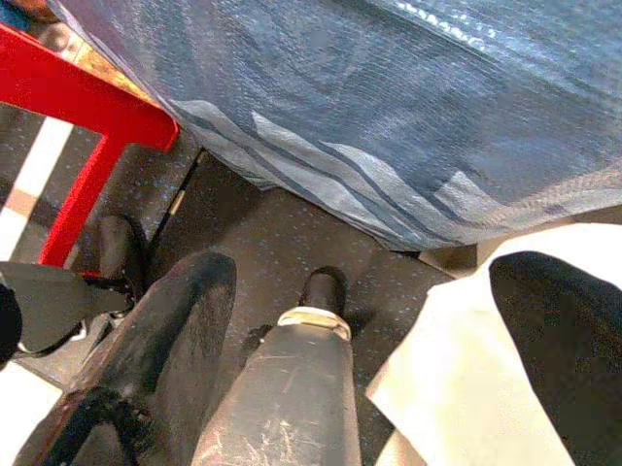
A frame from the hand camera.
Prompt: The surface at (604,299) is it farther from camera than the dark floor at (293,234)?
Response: No

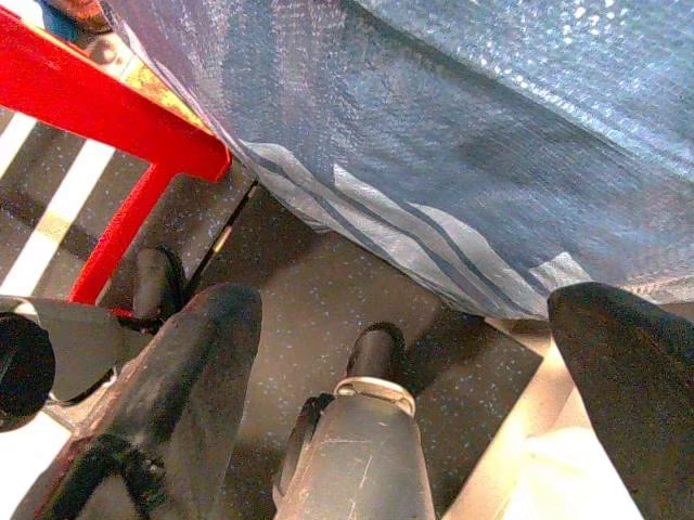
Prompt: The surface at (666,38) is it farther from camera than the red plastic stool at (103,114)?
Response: No

